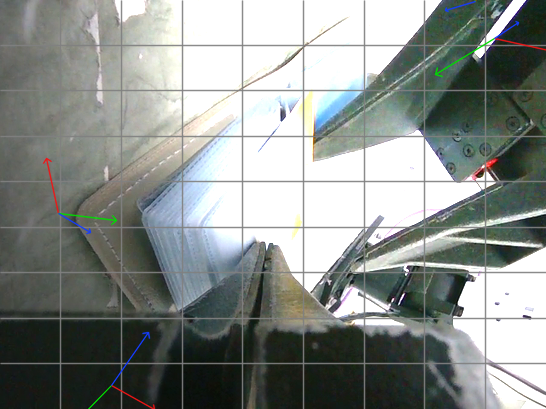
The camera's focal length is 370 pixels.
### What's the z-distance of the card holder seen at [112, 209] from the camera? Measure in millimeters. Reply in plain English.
The card holder seen at [112, 209] is at a depth of 94 mm.

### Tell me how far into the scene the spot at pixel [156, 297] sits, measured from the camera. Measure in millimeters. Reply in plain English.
Relative to the camera, the spot at pixel [156, 297] sits at a depth of 121 mm.

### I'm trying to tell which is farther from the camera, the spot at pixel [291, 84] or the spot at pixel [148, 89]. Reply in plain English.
Of the spot at pixel [291, 84] and the spot at pixel [148, 89], the one with the larger depth is the spot at pixel [291, 84].

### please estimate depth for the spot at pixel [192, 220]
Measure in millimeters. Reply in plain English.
The estimated depth of the spot at pixel [192, 220] from the camera is 101 mm.

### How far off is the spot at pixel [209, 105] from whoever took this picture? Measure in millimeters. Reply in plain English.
In this image, the depth of the spot at pixel [209, 105] is roughly 114 mm.

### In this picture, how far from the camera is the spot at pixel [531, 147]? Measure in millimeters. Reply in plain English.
The spot at pixel [531, 147] appears at a camera distance of 165 mm.

